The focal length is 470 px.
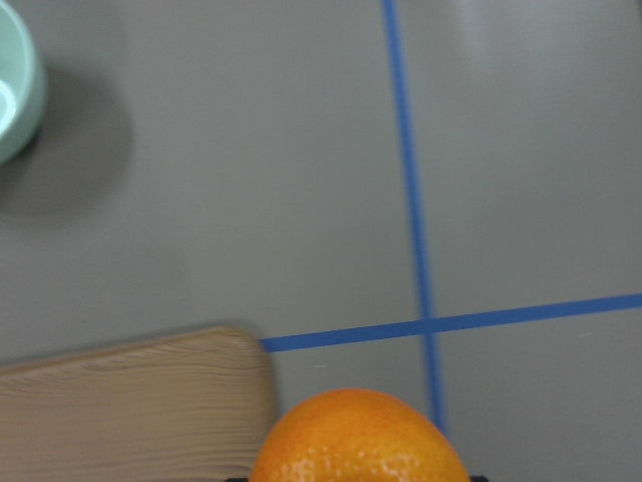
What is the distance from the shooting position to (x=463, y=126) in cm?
36.3

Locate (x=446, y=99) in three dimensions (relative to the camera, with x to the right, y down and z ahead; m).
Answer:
(0.098, -0.113, 0.366)

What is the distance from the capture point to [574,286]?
344 millimetres

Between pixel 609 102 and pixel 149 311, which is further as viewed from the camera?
pixel 609 102

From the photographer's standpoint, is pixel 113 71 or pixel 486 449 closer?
pixel 486 449

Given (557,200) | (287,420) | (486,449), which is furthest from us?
(557,200)

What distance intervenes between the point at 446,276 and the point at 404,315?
0.140ft

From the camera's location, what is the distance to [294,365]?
0.33 m

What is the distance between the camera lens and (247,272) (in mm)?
342

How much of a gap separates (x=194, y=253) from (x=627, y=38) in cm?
38.4

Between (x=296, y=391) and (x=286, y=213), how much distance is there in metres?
0.13

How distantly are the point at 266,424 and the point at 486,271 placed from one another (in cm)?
19.2

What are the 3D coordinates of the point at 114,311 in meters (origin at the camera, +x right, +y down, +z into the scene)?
(-0.148, 0.049, 0.335)

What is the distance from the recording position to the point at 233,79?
1.201 feet

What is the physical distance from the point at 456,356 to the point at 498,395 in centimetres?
3.8

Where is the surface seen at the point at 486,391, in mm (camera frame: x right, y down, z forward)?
(116, 104, 330)

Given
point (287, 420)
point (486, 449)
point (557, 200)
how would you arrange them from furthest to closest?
point (557, 200) > point (486, 449) > point (287, 420)

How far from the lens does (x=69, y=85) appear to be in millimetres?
362

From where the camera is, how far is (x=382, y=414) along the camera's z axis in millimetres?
158

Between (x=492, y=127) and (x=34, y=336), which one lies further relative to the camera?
(x=492, y=127)

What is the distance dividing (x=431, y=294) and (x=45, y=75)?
0.34m

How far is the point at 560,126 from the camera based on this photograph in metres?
0.36

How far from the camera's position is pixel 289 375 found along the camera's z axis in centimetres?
33.0
